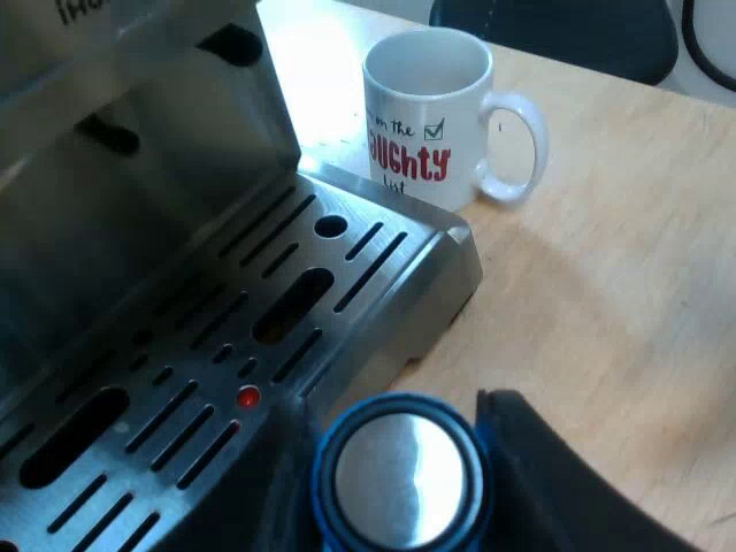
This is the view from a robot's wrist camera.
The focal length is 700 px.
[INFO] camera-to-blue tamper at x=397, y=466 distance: 98 mm.
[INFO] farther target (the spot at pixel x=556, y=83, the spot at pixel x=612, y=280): The spot at pixel x=556, y=83.
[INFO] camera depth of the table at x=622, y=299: 420 mm.
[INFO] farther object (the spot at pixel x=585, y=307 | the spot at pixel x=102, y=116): The spot at pixel x=585, y=307.
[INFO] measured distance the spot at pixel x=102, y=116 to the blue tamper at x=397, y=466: 193 mm.
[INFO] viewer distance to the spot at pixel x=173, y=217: 370 mm.
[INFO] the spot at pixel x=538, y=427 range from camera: 100 mm.
